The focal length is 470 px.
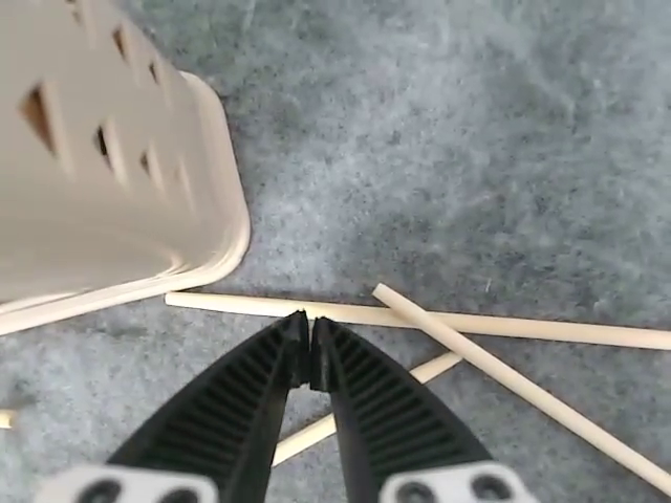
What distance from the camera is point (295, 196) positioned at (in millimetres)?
161

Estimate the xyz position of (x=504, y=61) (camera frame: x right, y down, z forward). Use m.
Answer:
(0.055, -0.059, 0.152)

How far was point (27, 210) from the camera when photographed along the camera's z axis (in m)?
0.069

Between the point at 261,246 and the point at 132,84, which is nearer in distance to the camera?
the point at 132,84

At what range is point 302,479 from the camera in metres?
0.154

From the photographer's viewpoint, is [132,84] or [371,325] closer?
[132,84]

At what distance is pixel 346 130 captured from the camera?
0.159 meters

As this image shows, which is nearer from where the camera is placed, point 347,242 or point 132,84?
point 132,84

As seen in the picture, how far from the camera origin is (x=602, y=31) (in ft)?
0.486

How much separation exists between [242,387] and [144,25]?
0.442ft

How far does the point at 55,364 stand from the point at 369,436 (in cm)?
12.8

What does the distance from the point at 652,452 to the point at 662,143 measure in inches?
3.67

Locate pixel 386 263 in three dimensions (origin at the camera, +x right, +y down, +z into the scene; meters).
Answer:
(0.018, 0.006, 0.155)

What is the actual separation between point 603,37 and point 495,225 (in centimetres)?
6.7

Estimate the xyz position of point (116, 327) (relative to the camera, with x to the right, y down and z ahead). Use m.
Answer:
(-0.073, 0.028, 0.163)

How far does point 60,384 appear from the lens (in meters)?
0.165

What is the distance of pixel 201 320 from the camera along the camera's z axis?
6.33 inches

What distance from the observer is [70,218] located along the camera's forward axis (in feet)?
0.257

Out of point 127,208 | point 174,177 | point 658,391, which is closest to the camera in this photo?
point 127,208

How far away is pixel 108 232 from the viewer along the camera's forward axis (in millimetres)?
91

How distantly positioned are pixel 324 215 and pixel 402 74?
5.3 centimetres

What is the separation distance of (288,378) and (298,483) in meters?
0.059

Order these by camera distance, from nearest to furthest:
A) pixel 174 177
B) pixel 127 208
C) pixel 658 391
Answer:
pixel 127 208 < pixel 174 177 < pixel 658 391
